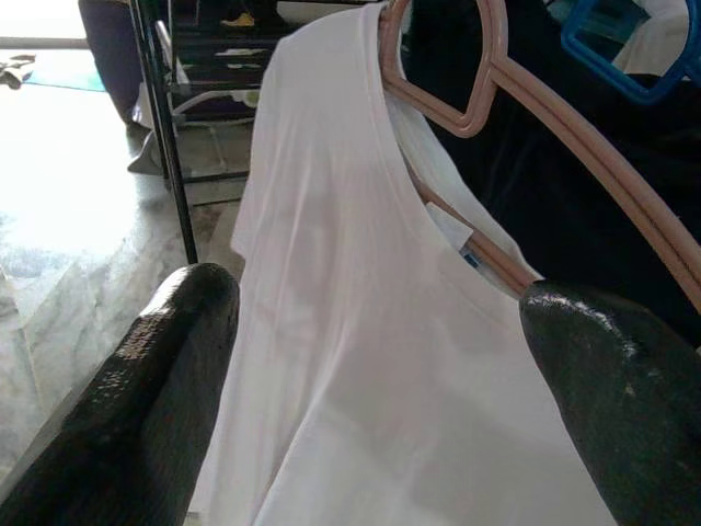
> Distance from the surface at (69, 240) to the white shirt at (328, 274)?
101.2 centimeters
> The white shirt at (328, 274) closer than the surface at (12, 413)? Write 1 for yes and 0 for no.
1
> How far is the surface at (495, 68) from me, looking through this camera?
19.2 centimeters
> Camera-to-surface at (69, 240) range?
106.4 centimeters
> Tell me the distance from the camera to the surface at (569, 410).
8.4 centimeters
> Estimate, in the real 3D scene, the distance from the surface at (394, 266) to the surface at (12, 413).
84.9 centimeters
